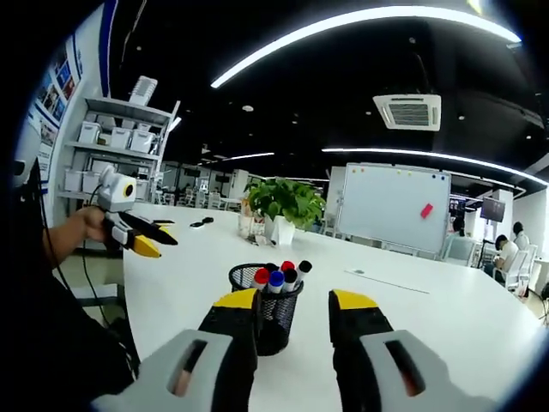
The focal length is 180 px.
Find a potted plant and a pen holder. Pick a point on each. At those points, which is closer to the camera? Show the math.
Potted plant: pixel (288, 203), depth ≈ 74.0 cm
Pen holder: pixel (277, 306), depth ≈ 16.5 cm
Compare the depths: 16.5 < 74.0
Answer: pen holder
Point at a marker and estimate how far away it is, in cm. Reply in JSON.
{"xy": [275, 285], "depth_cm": 15.8}
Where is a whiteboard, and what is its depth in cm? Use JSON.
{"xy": [386, 197], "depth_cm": 124.6}
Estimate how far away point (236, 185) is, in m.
5.49
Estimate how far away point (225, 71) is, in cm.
185.7
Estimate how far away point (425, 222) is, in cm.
102.8
